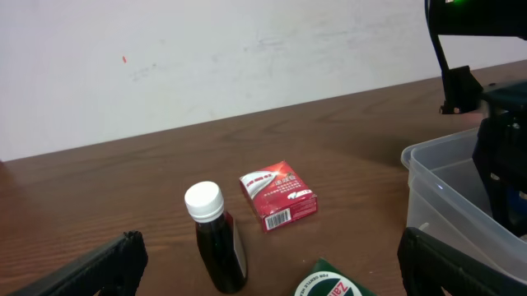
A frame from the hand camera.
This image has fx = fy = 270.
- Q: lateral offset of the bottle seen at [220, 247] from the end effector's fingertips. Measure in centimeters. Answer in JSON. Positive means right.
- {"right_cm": -3.9}
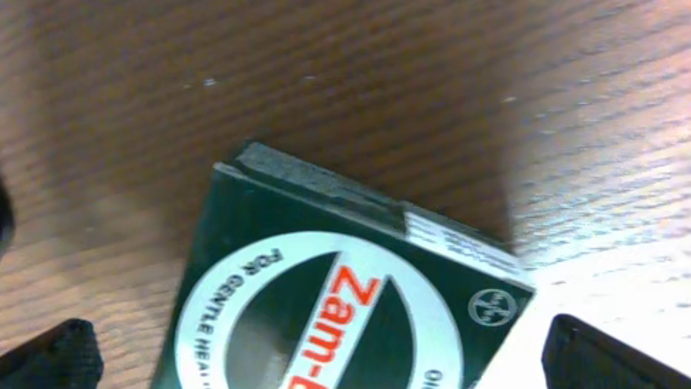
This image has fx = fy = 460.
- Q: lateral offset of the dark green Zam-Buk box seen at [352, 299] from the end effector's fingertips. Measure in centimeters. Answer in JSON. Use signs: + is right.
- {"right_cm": 0.9}
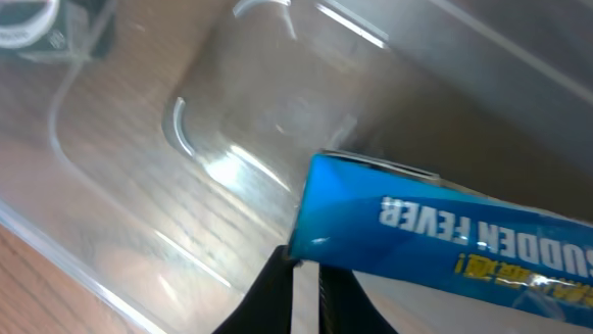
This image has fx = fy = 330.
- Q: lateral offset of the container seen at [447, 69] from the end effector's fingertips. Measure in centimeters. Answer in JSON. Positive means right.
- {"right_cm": 7.3}
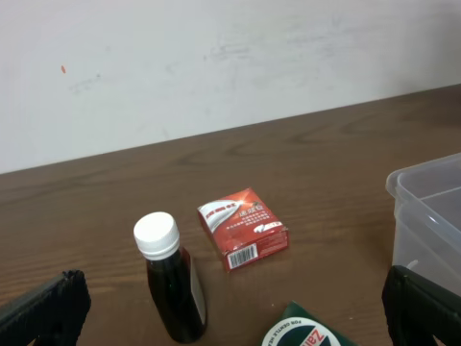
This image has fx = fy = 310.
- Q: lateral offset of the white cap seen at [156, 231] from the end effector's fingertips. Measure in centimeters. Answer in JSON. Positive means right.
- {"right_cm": -5.0}
